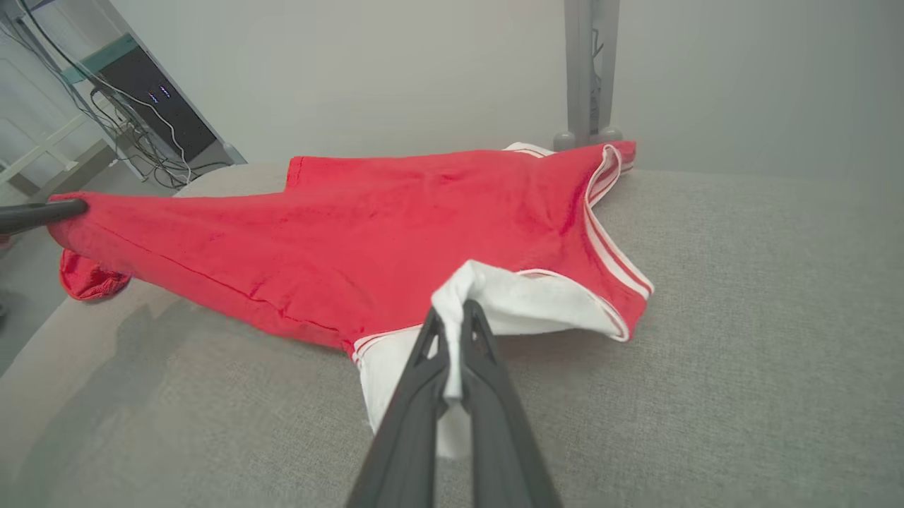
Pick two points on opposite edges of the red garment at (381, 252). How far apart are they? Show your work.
Real size ≈ 38.8 cm
Opposite edges: (104, 266), (611, 241)
Size in pixels = √((611 − 104)² + (266 − 241)²) = 508 px
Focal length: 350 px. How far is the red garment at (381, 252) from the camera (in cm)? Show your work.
Depth = focal length × real size ÷ size in pixels = 350 × 38.8 ÷ 508 = 26.7 cm
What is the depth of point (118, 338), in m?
0.331
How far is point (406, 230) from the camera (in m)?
0.303
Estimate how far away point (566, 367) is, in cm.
21.5
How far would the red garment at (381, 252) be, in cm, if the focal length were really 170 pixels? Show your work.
Depth = focal length × real size ÷ size in pixels = 170 × 38.8 ÷ 508 = 13.0 cm
